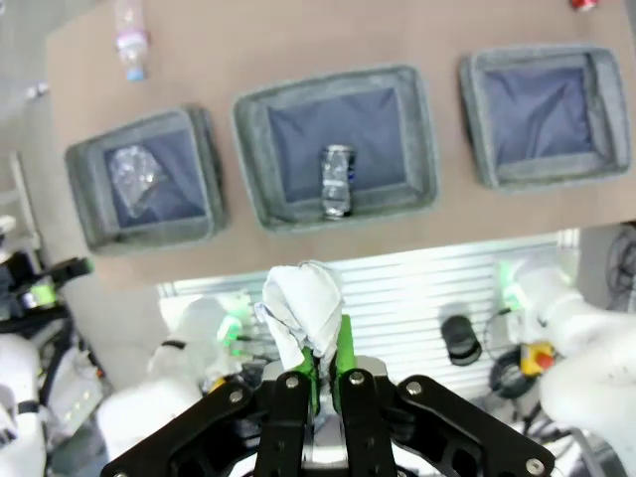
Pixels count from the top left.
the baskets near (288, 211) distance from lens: 61.9 cm
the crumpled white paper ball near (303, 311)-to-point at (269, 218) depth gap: 46.3 cm
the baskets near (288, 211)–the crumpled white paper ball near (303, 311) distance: 49.8 cm
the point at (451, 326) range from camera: 80.4 cm
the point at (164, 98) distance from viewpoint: 57.8 cm
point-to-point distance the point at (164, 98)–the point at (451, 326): 77.7 cm
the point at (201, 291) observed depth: 87.3 cm
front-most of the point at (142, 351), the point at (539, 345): the point at (539, 345)
